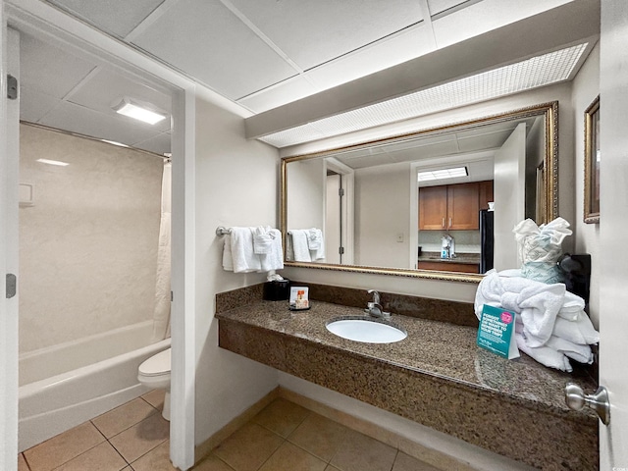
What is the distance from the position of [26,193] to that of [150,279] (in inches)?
46.9

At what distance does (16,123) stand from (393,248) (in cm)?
183

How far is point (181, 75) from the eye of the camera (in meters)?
1.33

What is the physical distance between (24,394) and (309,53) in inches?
97.7

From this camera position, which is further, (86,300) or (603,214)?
(86,300)

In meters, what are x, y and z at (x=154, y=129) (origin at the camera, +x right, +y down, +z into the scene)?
(-1.25, -0.83, 1.96)

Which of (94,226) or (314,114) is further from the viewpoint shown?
(94,226)

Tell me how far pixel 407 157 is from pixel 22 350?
3.17 metres

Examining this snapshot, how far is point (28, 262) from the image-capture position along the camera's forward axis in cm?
197

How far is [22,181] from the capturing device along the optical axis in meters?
1.91

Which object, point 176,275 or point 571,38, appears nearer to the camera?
point 571,38

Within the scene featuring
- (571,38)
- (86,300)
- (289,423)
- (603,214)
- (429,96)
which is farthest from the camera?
(86,300)

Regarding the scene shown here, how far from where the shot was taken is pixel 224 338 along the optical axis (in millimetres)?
1513

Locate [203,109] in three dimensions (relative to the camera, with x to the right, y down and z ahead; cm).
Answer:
(-64, -73, 146)

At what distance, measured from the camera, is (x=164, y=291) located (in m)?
2.27

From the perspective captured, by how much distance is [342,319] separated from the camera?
147 centimetres

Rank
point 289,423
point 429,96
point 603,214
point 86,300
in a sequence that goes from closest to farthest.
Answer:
1. point 603,214
2. point 429,96
3. point 289,423
4. point 86,300

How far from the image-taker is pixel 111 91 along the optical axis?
1438 mm

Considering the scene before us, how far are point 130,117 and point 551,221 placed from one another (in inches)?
98.8

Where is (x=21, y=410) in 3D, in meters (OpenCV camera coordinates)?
(-1.72, 1.03, 1.47)

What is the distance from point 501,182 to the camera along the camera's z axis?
4.18 ft

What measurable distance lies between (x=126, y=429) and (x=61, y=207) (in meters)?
1.81

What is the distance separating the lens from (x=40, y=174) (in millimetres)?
1996
